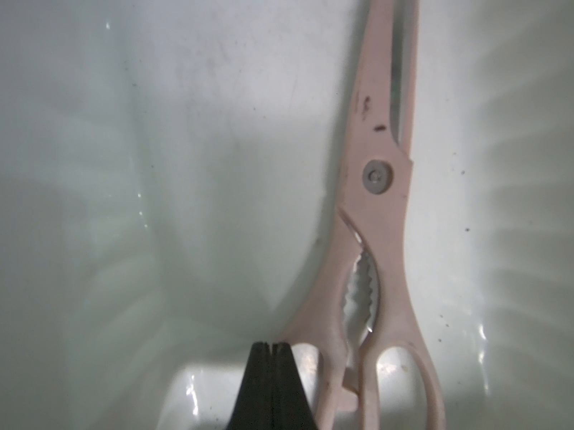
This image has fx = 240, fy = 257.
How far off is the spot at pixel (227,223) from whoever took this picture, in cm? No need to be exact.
about 9 cm

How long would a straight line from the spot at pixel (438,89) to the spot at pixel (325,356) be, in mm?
about 101 mm

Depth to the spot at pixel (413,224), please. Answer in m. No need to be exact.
about 0.10 m

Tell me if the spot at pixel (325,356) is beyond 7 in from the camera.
no

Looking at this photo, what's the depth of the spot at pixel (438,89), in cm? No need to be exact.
about 9 cm

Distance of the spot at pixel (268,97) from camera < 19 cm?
yes

